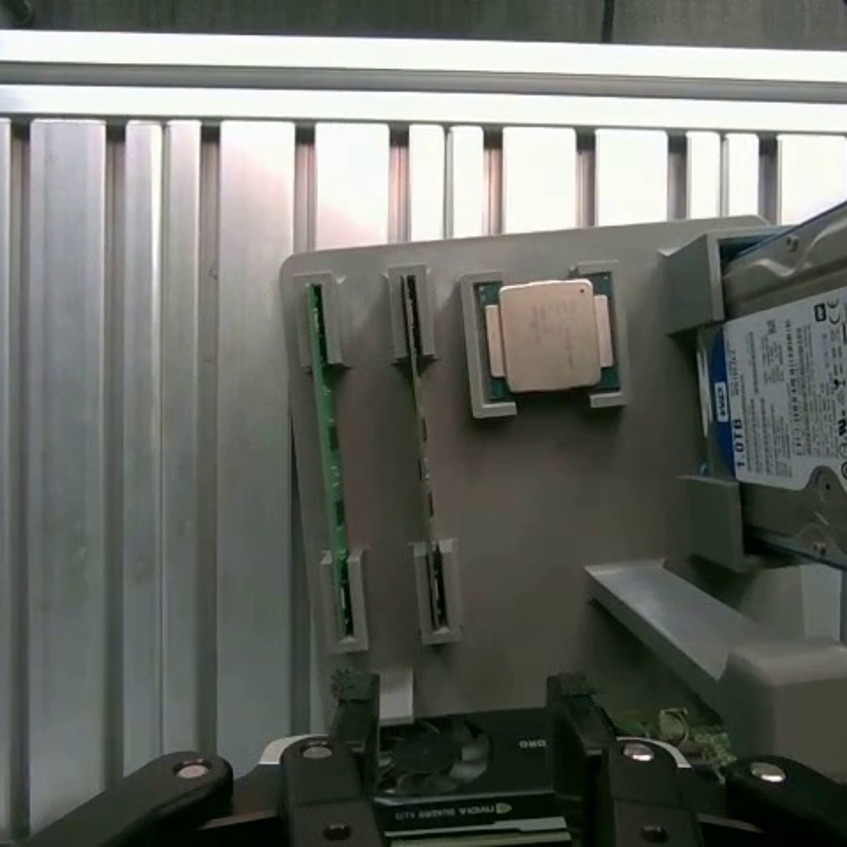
Edge to edge, how wide is the square silver processor located at column 549, row 325?

roughly 5.0 centimetres

Estimate the real-world distance between the square silver processor located at column 549, row 325 and the graphics card located at column 459, row 777.

roughly 16.8 centimetres

